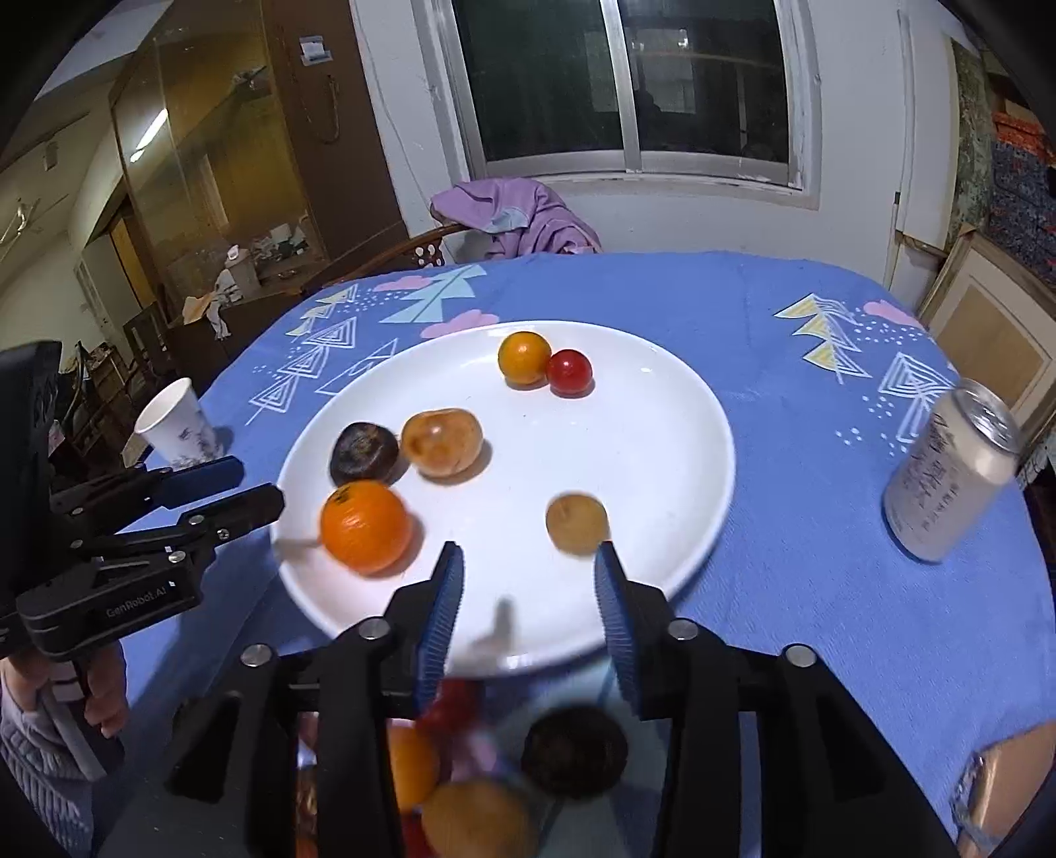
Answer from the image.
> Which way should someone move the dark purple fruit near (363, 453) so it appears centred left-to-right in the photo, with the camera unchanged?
Right
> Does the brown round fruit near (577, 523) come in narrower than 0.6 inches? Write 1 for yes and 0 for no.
0
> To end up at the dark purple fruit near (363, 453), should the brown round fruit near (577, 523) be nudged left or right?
Left
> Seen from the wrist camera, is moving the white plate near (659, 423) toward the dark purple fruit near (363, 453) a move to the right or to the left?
Left
